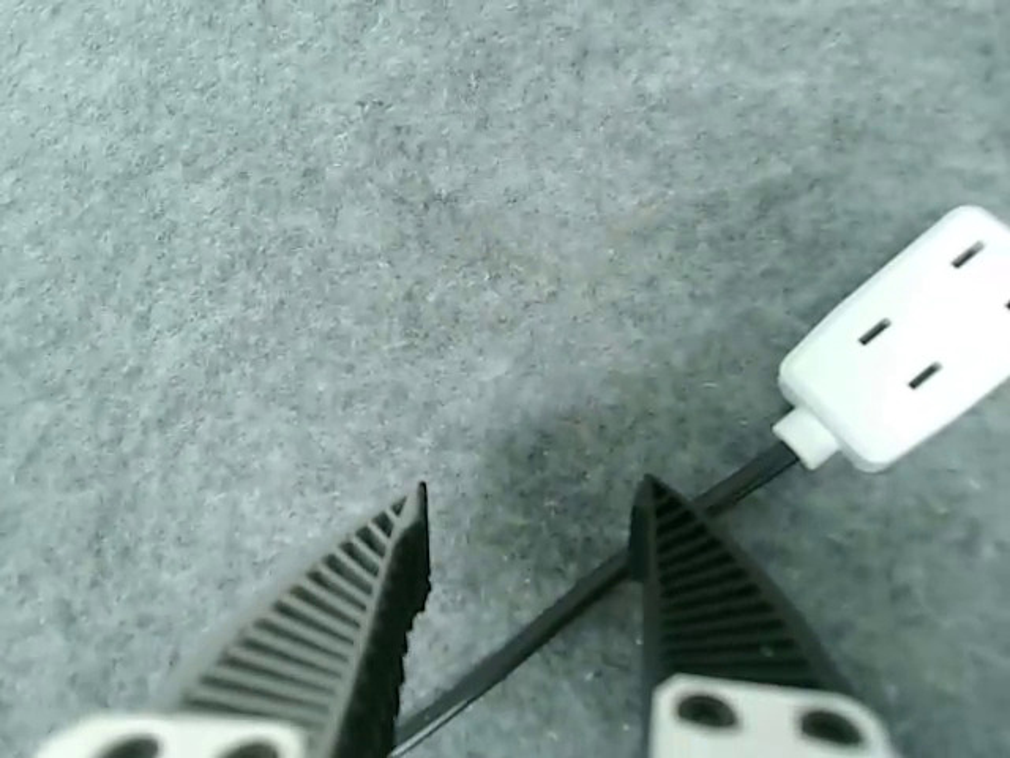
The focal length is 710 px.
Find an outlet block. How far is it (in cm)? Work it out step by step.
Pixel: (906, 340)
Edge pixels: (856, 288), (962, 414)
Size in pixels = √((962 - 856)² + (414 - 288)²) = 165 px
Real size ≈ 3.0 cm
Depth = focal length × real size / size in pixels = 710 × 3.0 / 165 = 12.9 cm
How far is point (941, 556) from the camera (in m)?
0.14
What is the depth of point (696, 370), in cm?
16.6
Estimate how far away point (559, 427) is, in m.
0.17
